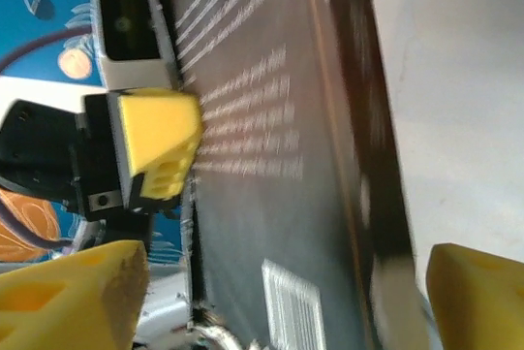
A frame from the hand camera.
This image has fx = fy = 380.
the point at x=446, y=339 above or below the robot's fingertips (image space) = below
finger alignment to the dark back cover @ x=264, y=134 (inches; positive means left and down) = 0.2, -0.9
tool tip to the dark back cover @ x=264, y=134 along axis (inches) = 1.0
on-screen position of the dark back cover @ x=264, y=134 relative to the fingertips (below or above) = above
